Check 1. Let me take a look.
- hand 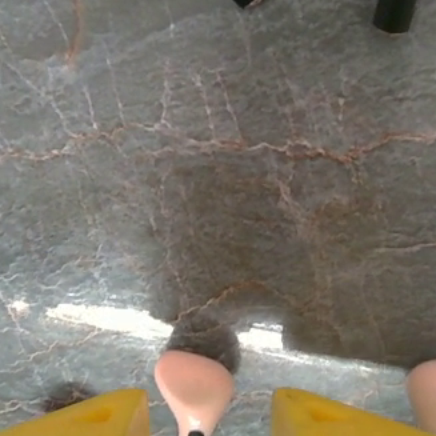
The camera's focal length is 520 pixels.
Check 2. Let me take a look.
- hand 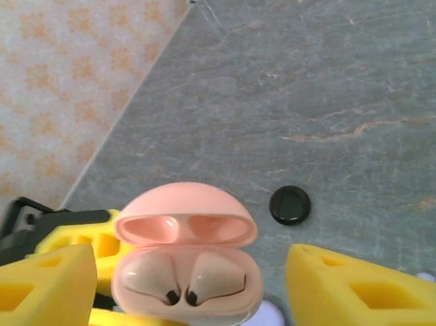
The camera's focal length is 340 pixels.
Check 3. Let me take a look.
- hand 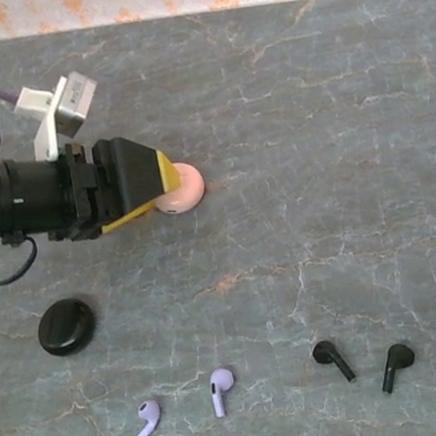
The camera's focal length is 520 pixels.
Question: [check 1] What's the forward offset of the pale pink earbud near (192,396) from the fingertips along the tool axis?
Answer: 1.0 centimetres forward.

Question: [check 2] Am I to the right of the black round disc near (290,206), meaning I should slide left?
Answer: nope

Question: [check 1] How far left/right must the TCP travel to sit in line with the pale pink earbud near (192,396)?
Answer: Should be 0.3 centimetres left.

